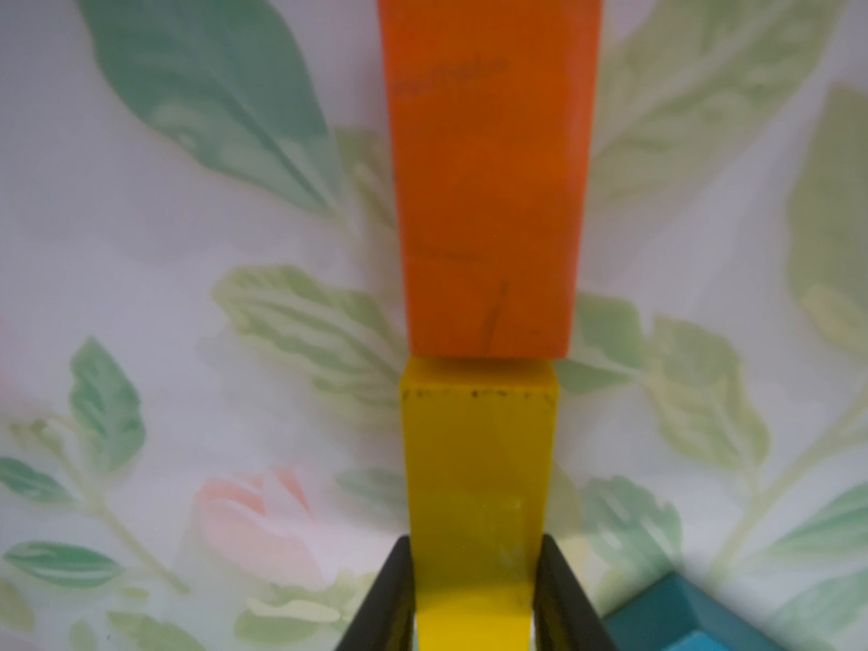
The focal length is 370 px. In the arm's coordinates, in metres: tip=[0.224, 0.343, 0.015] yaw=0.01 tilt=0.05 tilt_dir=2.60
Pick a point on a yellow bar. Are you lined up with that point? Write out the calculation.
Yellow bar: pixel (478, 495)
Going straight down, the gripper lands at: (478, 540)
Error right in the image ≈ 0.000 m
Error up in the image ≈ 0.027 m
Image right, in the arm's axes = (cos(yaw), sin(yaw)) = (cos(0.01), sin(0.01)) = (1.000, 0.010)
Image up, in the arm's axes = (-sin(yaw), cos(yaw)) = (-0.010, 1.000)
Move = error right * image right + error up * image up = 0.000 * (1.000, 0.010) + 0.027 * (-0.010, 1.000) = (0.000, 0.027) m
New position = tip + move = (0.224, 0.343) + (0.000, 0.027) = (0.224, 0.370) m
Length of the move = sqrt(0.000^2 + 0.027^2) = 0.027 m
Lined up (within 0.02 m)? 0.027 >= 0.02, so no
